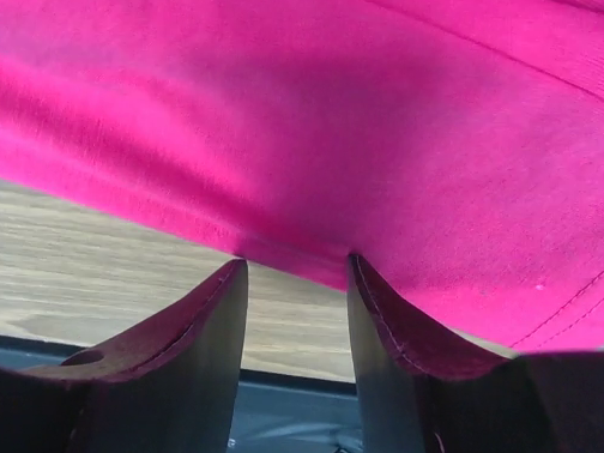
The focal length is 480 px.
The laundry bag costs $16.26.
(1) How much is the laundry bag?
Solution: $16.26
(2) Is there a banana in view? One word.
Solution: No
(3) Find the real distance, not the image one, between the pink cloth at x=346, y=72 and the surface at x=170, y=188. (Unit: centimetres) Answer in JSON.
Solution: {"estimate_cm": 6.2}
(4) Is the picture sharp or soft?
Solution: Somewhat soft
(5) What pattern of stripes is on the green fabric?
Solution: The fabric is plain bright pink.
(6) Let me know the depth of the pink cloth at x=346, y=72. (Unit: centimetres) Answer in JSON.
Solution: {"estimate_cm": 10.5}
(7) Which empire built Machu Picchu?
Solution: The Inca Empire built Machu Picchu.
